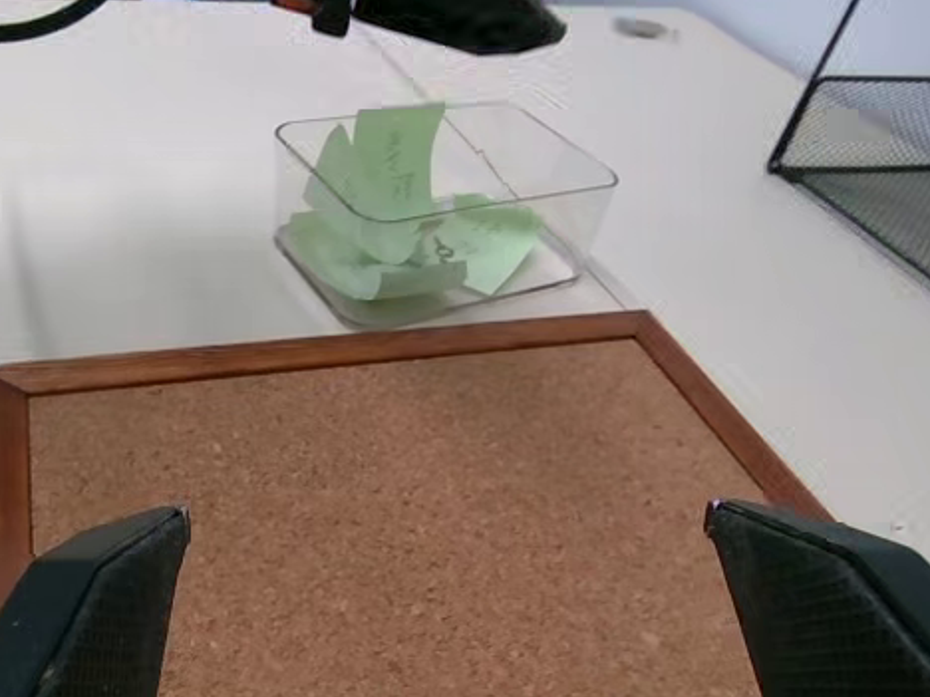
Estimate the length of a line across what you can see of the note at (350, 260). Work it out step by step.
True size ≈ 7.4 cm
Edges: (287, 239), (439, 291)
Size in pixels = sqrt((439 - 287)^2 + (291 - 239)^2) = 161 px
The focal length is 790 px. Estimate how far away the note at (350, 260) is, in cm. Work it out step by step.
Distance = focal length * true size / size in pixels = 790 * 7.4 / 161 = 36.3 cm
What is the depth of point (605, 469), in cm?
29.2
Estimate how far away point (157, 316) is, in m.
0.335
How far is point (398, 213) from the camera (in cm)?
36.6
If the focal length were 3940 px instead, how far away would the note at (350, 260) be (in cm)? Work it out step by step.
Distance = focal length * true size / size in pixels = 3940 * 7.4 / 161 = 181.1 cm
